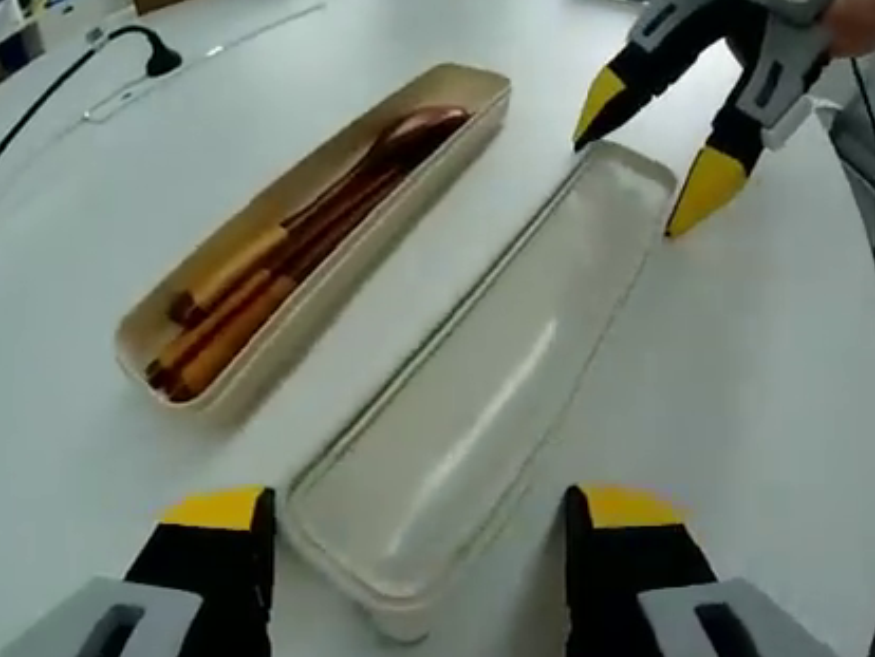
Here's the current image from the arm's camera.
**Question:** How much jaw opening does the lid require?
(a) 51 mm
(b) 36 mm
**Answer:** a

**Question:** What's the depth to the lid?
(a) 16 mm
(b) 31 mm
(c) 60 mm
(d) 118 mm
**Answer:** d

